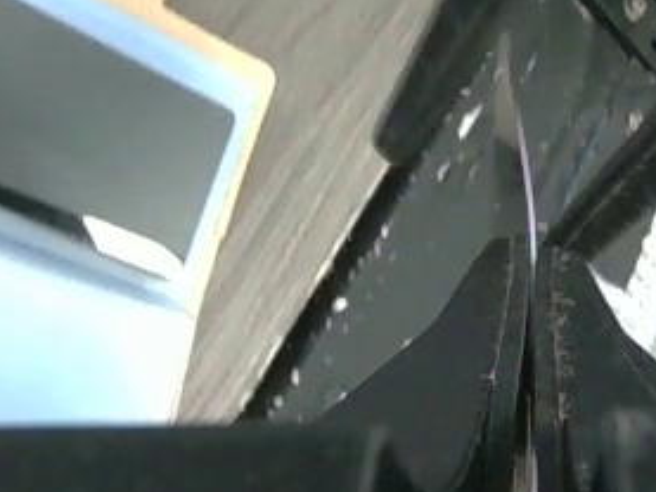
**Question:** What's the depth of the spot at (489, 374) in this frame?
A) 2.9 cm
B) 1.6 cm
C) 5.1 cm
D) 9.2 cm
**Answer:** D

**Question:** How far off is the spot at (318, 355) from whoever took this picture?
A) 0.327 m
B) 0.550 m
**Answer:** A

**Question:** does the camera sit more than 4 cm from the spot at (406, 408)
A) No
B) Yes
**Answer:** B

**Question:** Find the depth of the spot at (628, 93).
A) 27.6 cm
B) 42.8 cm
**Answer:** B

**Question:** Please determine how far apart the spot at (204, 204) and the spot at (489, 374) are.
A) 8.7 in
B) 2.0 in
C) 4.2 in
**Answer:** A

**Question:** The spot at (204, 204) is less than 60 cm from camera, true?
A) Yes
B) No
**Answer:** A

